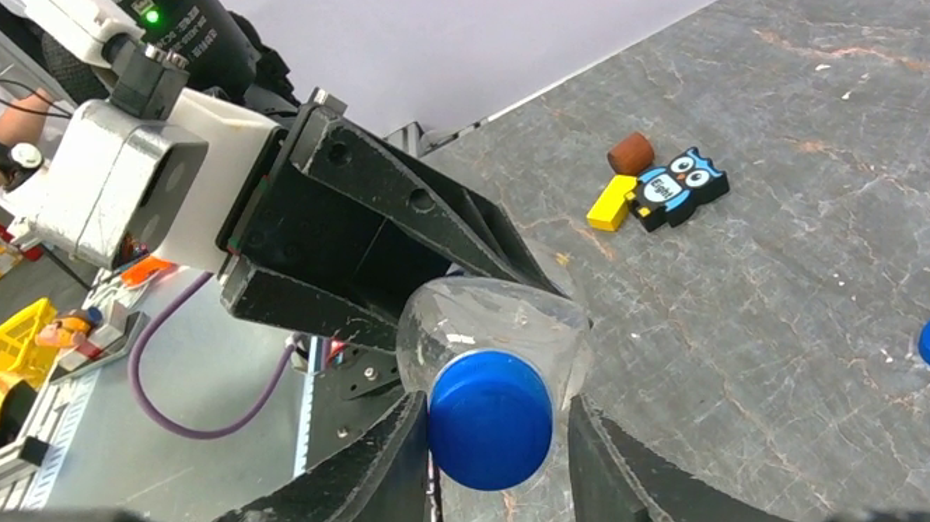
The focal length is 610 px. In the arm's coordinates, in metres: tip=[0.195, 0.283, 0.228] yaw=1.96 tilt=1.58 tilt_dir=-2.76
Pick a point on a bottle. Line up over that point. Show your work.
Bottle: at (493, 351)
Going straight down, the gripper lands at: (498, 401)
Gap right in the picture ≈ 0.002 m
Gap up in the picture ≈ 0.009 m
Picture right, in the arm's axes = (cos(yaw), sin(yaw)) = (cos(1.96), sin(1.96)) = (-0.379, 0.925)
Picture up, in the arm's axes = (-sin(yaw), cos(yaw)) = (-0.925, -0.379)
Move = gap right * picture right + gap up * picture up = 0.002 * (-0.379, 0.925) + 0.009 * (-0.925, -0.379) = (-0.009, -0.002) m
New position = tip + move = (0.195, 0.283) + (-0.009, -0.002) = (0.186, 0.281) m
Distance to move = sqrt((-0.009)^2 + (-0.002)^2) = 0.009 m
Already lined up (within 0.02 m)? 0.009 < 0.02, so yes
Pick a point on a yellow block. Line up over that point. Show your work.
Yellow block: at (609, 212)
Going straight down, the gripper lands at: (498, 401)
Gap right in the picture ≈ 0.001 m
Gap up in the picture ≈ 0.303 m
Picture right, in the arm's axes = (cos(yaw), sin(yaw)) = (cos(1.96), sin(1.96)) = (-0.379, 0.925)
Picture up, in the arm's axes = (-sin(yaw), cos(yaw)) = (-0.925, -0.379)
Move = gap right * picture right + gap up * picture up = 0.001 * (-0.379, 0.925) + 0.303 * (-0.925, -0.379) = (-0.281, -0.114) m
New position = tip + move = (0.195, 0.283) + (-0.281, -0.114) = (-0.086, 0.169) m
Distance to move = sqrt((-0.281)^2 + (-0.114)^2) = 0.303 m
Already lined up (within 0.02 m)? 0.303 >= 0.02, so no
